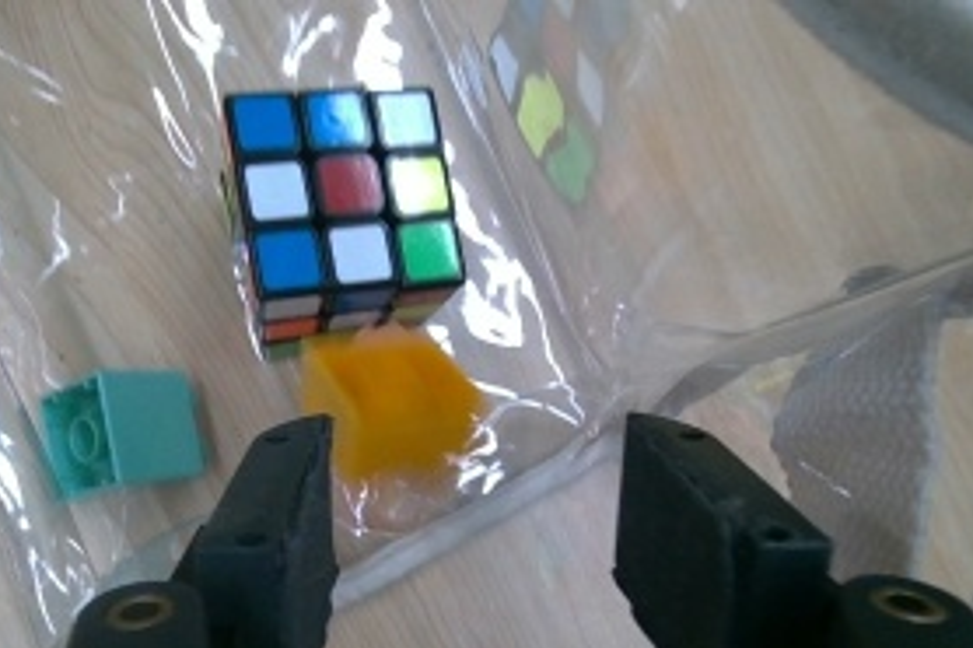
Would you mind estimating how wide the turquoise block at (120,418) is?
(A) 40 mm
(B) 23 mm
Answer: A
